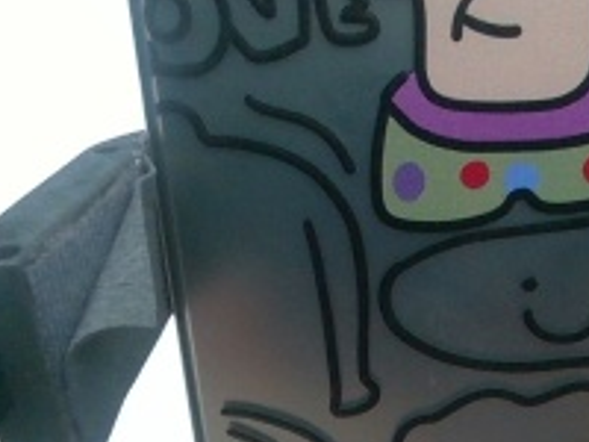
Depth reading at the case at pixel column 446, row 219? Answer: about 2.9 inches
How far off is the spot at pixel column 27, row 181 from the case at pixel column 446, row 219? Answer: about 7.1 inches
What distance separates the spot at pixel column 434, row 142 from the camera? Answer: about 2.9 inches
